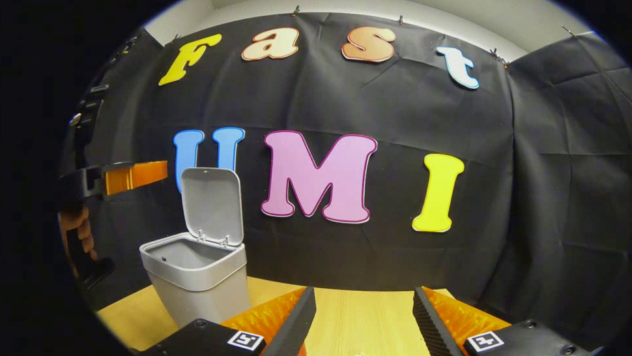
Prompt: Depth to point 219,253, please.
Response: 0.440 m

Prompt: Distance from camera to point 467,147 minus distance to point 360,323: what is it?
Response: 0.135 m

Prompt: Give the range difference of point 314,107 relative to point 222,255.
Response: 0.206 m

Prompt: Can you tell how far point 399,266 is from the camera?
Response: 0.642 m

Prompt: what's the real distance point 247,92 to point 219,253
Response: 0.589 m

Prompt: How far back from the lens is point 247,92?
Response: 0.664 m

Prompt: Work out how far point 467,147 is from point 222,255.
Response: 0.860 m

